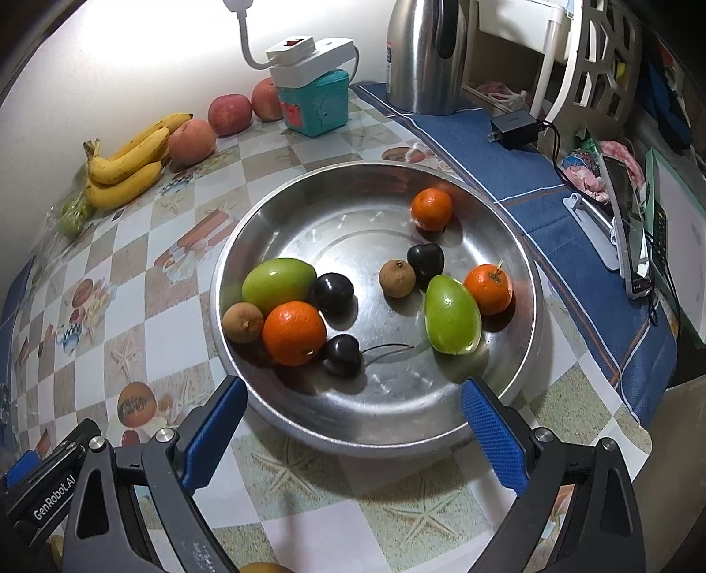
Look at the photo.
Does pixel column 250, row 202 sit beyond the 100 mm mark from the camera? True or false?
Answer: true
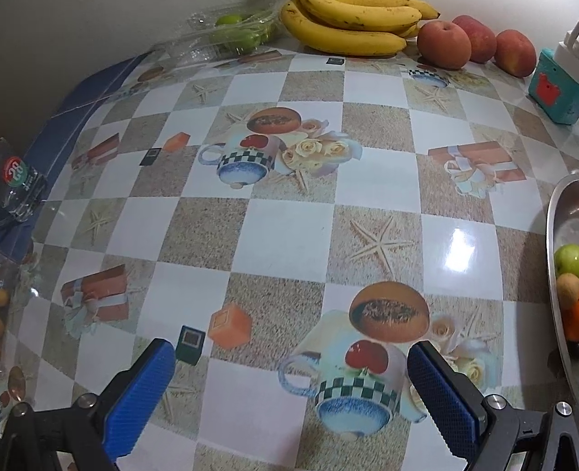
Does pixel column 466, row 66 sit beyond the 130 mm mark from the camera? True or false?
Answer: true
